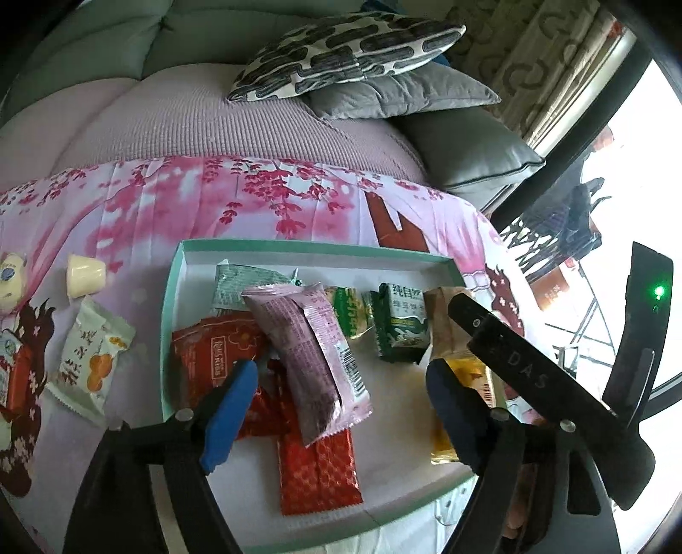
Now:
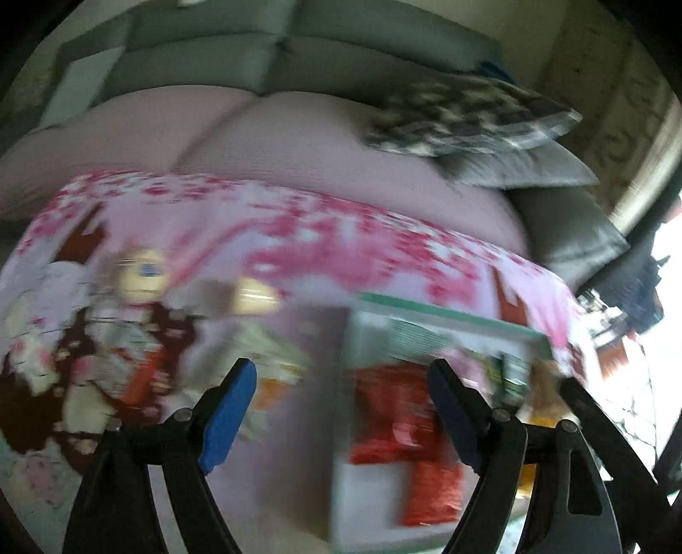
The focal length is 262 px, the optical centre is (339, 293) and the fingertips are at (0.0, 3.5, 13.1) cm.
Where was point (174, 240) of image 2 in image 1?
[38, 240]
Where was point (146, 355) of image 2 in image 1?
[13, 358]
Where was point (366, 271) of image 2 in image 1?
[203, 221]
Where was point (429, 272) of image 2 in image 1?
[282, 209]
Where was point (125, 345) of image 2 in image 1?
[3, 353]
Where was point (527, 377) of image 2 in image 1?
[422, 310]
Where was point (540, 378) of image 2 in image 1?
[441, 308]
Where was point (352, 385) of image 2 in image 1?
[169, 348]
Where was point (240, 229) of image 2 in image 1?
[86, 213]
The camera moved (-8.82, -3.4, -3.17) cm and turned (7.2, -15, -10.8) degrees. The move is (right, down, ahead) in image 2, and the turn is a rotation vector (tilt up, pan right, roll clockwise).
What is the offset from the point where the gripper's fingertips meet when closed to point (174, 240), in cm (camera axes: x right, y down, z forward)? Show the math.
Same point in image 1: (38, 240)
Lens distortion: too large to triangulate
Estimated depth ≈ 25.2 cm
Right of the camera ≈ -18.8 cm
Down from the camera ≈ -6.0 cm
From the fingertips = (right, down, depth) - fingertips = (-18.8, -6.0, 25.2) - (0.0, 3.5, 13.1) = (-18.8, -9.5, 12.1) cm
Between the fingers? no
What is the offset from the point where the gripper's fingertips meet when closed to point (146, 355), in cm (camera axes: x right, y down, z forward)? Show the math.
Same point in image 1: (13, 358)
Lens distortion: too large to triangulate
Estimated depth ≈ 16.6 cm
Right of the camera ≈ -15.6 cm
Down from the camera ≈ 5.1 cm
From the fingertips = (right, down, depth) - fingertips = (-15.6, 5.1, 16.6) - (0.0, 3.5, 13.1) = (-15.6, 1.6, 3.5) cm
Between the fingers? no
